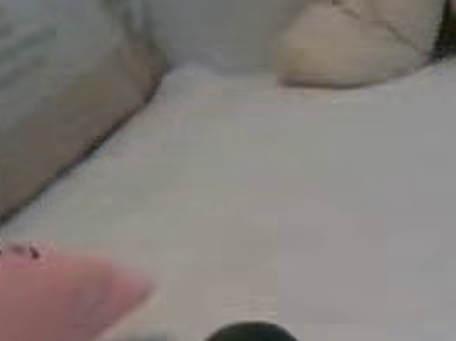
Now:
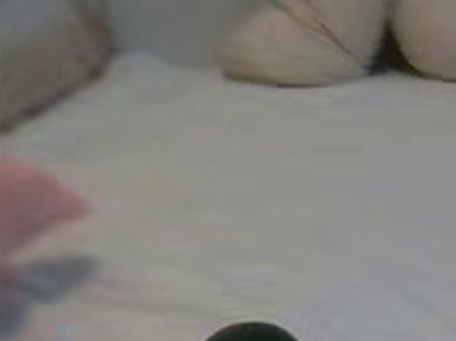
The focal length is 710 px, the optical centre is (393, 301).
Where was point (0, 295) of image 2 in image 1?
out of view
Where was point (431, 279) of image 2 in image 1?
out of view
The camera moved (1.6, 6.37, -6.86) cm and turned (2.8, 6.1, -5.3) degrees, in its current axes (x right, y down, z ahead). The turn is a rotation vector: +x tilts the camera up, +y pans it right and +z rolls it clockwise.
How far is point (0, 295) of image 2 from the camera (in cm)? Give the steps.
Match in image 1: out of view, so can't triangulate
Estimated depth ≈ 49.7 cm
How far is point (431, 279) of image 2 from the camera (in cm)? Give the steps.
Match in image 1: out of view, so can't triangulate
Estimated depth ≈ 54.6 cm
